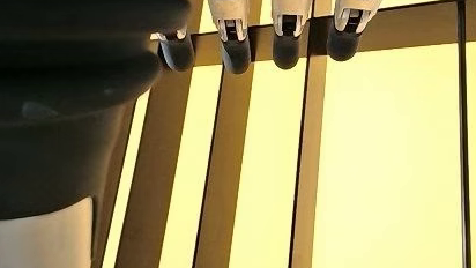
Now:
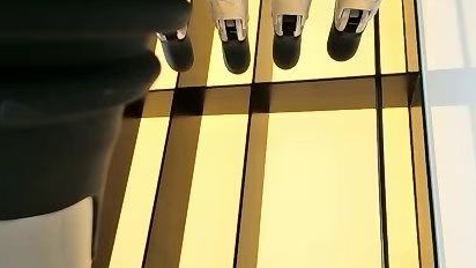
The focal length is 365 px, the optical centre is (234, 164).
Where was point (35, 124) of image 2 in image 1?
on the gripper
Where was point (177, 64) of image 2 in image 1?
on the gripper
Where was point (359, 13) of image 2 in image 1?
on the gripper
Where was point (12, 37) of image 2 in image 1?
on the gripper
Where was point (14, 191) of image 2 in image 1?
on the gripper
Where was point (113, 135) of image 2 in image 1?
on the gripper
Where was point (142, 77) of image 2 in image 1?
on the gripper
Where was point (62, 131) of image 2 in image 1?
on the gripper
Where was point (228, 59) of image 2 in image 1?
on the gripper
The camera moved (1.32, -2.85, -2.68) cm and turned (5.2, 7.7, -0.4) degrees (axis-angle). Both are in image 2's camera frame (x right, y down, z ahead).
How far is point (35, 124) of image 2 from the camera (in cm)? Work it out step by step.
Same point in image 1: it moves with the camera, so can't triangulate
Estimated depth ≈ 5.2 cm
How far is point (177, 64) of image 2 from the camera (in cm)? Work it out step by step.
Same point in image 1: it moves with the camera, so can't triangulate
Estimated depth ≈ 17.2 cm
